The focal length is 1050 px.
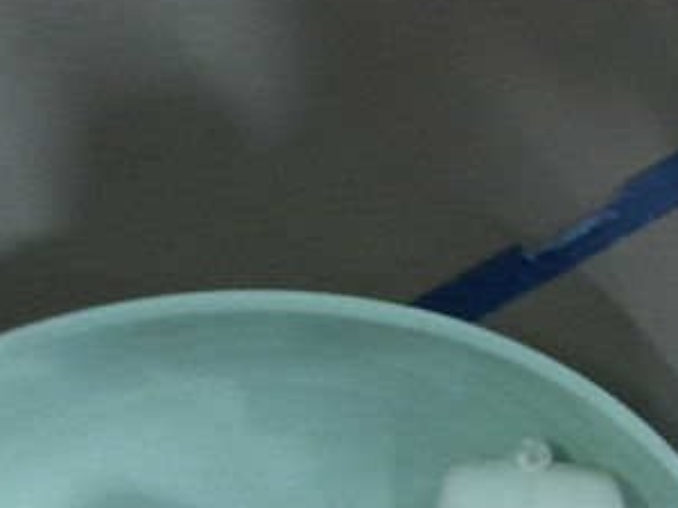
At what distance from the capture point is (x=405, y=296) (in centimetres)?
19.4

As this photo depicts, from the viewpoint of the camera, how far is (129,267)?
0.189 meters

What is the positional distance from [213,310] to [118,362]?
2.7 cm

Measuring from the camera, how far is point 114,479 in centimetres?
19.7

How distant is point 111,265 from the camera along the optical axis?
0.620 feet

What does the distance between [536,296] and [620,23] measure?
0.053m

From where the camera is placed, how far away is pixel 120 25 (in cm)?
17.6

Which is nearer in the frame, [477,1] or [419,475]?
[477,1]

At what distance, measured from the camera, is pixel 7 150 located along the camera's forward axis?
0.182 metres

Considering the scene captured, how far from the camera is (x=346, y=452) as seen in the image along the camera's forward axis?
0.645 feet

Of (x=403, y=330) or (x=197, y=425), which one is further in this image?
(x=197, y=425)

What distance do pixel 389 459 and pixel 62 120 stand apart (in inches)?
3.29

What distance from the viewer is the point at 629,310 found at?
0.648ft

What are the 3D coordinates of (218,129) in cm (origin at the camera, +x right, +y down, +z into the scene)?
(-2.0, -2.1, 18.2)

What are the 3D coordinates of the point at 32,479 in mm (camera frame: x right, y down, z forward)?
(-54, 40, 195)

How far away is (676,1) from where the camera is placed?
0.178m

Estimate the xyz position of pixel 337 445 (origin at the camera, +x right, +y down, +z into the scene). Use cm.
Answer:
(0.0, 3.5, 19.6)

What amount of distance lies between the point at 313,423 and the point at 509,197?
5.5 centimetres

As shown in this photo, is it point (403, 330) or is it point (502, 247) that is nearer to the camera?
point (403, 330)

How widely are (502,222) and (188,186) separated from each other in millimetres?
56

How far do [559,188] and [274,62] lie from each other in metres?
0.056
